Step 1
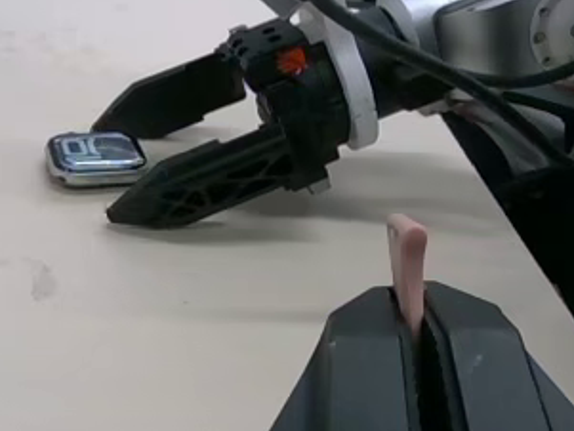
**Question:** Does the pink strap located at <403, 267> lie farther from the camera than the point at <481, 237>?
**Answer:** no

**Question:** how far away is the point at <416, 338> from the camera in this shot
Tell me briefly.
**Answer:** About 8.3 centimeters.

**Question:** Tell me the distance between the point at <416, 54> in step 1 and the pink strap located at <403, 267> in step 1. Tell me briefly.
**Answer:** Looks like 22.0 centimeters.

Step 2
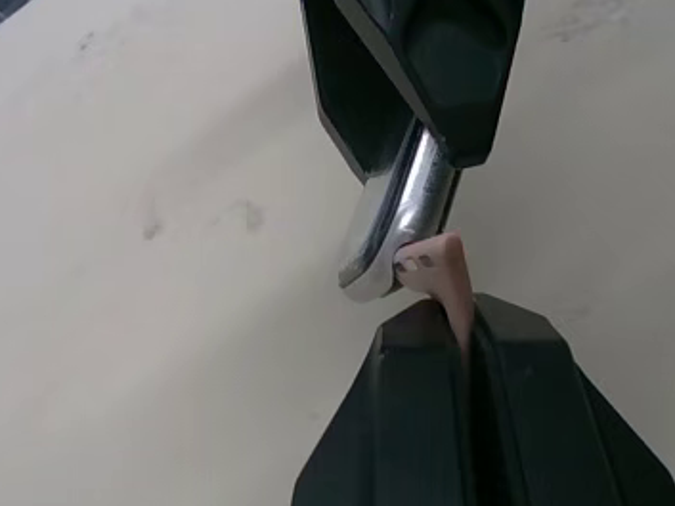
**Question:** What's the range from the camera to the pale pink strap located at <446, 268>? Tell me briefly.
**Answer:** About 8.8 centimeters from the camera.

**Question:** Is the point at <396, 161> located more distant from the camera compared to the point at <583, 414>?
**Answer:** yes

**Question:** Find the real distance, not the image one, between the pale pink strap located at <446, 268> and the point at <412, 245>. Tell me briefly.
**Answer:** 1.0 centimeters or so.

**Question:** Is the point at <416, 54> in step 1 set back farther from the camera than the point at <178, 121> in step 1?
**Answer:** no

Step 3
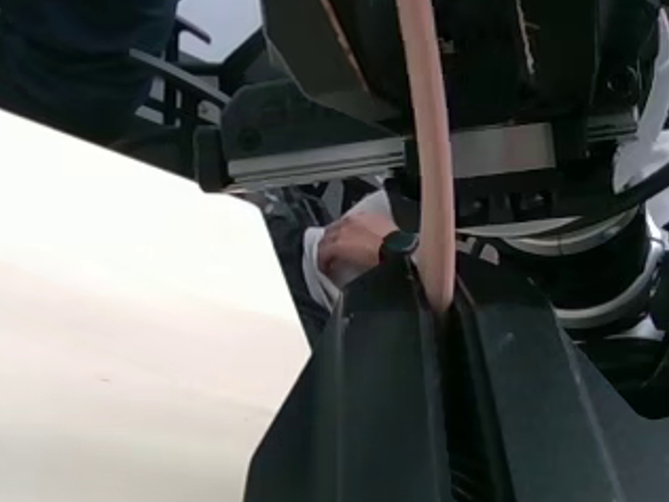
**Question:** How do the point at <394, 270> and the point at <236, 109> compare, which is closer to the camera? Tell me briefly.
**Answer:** It's the point at <394, 270>.

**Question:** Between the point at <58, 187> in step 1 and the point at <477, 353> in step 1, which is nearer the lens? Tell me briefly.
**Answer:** The nearer one is the point at <477, 353> in step 1.

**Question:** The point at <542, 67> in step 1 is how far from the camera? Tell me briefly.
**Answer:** Approximately 33.5 centimeters.

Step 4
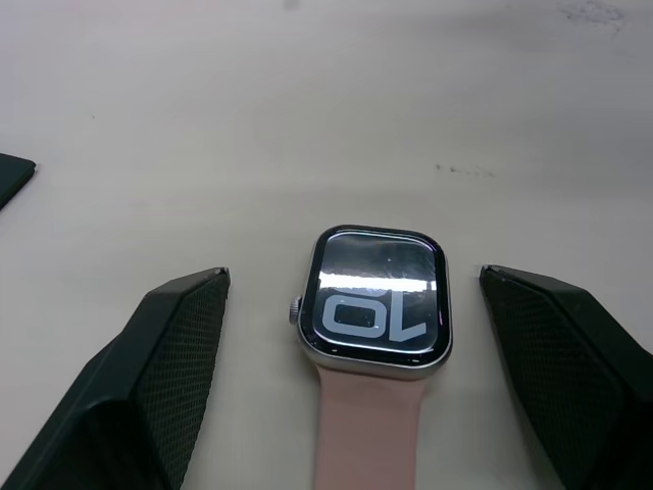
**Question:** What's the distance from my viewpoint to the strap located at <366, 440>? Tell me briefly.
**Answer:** The camera is 8.5 centimeters from the strap located at <366, 440>.

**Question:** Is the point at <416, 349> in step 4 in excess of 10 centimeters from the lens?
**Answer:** no

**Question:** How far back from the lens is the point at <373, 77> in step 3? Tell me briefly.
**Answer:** Maybe 9.5 centimeters.

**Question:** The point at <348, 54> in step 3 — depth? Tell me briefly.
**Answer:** It's about 9.1 centimeters away.

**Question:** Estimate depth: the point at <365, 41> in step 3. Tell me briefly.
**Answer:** Around 9.1 centimeters.

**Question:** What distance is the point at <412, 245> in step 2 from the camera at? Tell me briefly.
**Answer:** Close to 9.7 centimeters.

